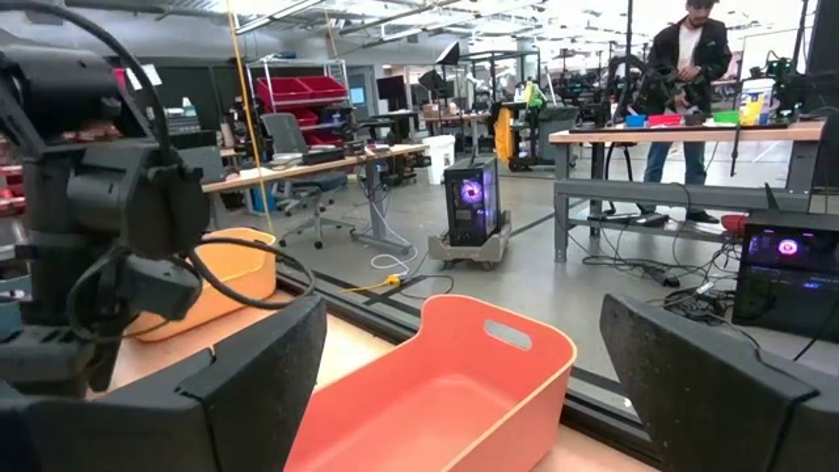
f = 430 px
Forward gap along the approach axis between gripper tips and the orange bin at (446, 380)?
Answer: 21.4 centimetres
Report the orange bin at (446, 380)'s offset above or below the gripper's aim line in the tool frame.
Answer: down by 19.6 centimetres
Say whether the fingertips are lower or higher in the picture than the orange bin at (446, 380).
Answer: higher
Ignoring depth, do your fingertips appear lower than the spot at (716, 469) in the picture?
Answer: no
